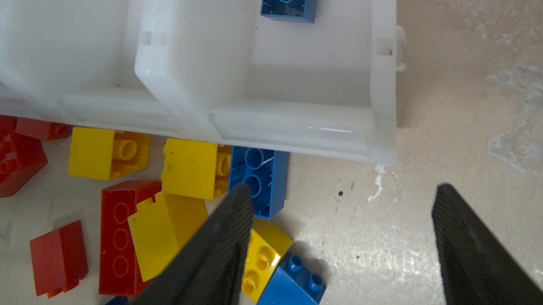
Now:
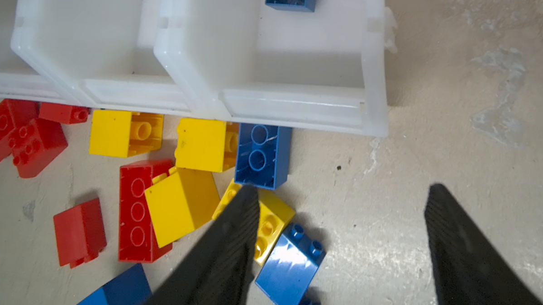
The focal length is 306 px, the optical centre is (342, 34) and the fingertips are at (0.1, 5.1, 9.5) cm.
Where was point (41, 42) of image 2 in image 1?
[12, 55]
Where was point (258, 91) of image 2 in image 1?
[252, 112]
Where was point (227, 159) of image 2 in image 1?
[219, 183]
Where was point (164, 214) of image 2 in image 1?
[149, 244]
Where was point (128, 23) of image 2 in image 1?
[111, 33]
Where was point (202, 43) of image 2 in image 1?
[189, 59]
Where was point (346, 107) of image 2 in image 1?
[350, 132]
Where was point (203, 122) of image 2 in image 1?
[192, 143]
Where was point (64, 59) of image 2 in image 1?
[39, 74]
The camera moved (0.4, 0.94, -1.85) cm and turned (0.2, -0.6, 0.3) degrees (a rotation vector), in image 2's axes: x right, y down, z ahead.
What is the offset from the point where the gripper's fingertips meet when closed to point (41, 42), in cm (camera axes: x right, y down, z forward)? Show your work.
Same point in image 1: (12, 55)
Lens distortion: small
With the camera's turn undone = (12, 55) rotated by (-0.2, 0.6, -0.3) degrees = (19, 58)
Shift in x = 19 − 41 = -22 px
Pixels from centre = 19 − 342 = -323 px
Depth = (focal length × move right − pixels from centre × move ahead) ÷ shift = (306 × 0.4 − (-323) × (-1.85)) ÷ (-22) = (122.4 − 597.55) ÷ (-22) = -475.15 ÷ (-22) = 21.6 cm
Right of the camera ≈ -21.4 cm
Down from the camera ≈ 0.5 cm
Offset = (right, down, depth) − fingertips = (-21.4, 0.5, 21.6) − (0.1, 5.1, 9.5) = (-21.5, -4.6, 12.1) cm
Would the fingertips close on that exact spot? no
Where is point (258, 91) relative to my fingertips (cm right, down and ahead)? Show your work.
Same point in image 1: (252, 112)
Lens distortion: small
With the camera's turn undone = (252, 112) rotated by (-0.2, 0.6, -0.3) degrees = (256, 113)
Shift in y = 113 − 91 = 22 px
Pixels from centre = 113 − 34 = 79 px
Depth = (focal length × move down − pixels from centre × move ahead) ÷ shift = (306 × 0.94 − 79 × (-1.85)) ÷ 22 = (287.64 − (-146.15)) ÷ 22 = 433.79 ÷ 22 = 19.7 cm
Right of the camera ≈ -5.4 cm
Down from the camera ≈ 3.4 cm
Offset = (right, down, depth) − fingertips = (-5.4, 3.4, 19.7) − (0.1, 5.1, 9.5) = (-5.5, -1.7, 10.2) cm
Would the fingertips close on that exact spot? no
